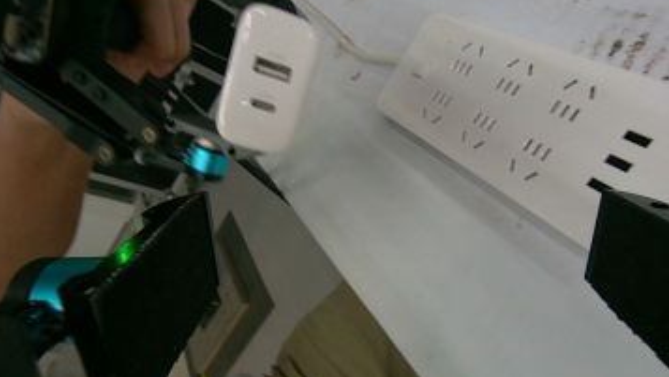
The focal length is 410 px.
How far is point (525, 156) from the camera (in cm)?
23.3
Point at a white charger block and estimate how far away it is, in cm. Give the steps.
Location: (274, 44)
Edge pixels: (247, 147), (285, 11)
Span in the image = √((285 − 247)² + (147 − 11)²) = 141 px
Physical span ≈ 4.5 cm
Depth = focal length × physical span / span in the image = 410 × 4.5 / 141 = 13.1 cm
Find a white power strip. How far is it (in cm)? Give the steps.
Location: (564, 128)
Edge pixels: (532, 211), (579, 57)
Span in the image = √((579 − 532)² + (211 − 57)²) = 161 px
Physical span ≈ 9.1 cm
Depth = focal length × physical span / span in the image = 410 × 9.1 / 161 = 23.2 cm
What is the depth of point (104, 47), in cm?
17.3
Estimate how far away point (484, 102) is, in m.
0.262
